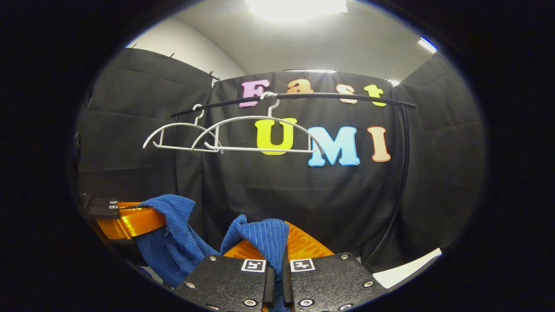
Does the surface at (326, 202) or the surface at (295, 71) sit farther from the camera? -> The surface at (295, 71).
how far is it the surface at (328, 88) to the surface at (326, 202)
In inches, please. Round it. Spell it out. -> Thirty-nine inches.
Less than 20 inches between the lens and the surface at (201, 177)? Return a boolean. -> False
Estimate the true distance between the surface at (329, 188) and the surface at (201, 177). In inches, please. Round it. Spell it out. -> Thirty-seven inches.
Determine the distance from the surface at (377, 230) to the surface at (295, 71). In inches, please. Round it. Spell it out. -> Sixty-seven inches.
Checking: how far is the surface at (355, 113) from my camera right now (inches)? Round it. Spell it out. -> Thirty-four inches.
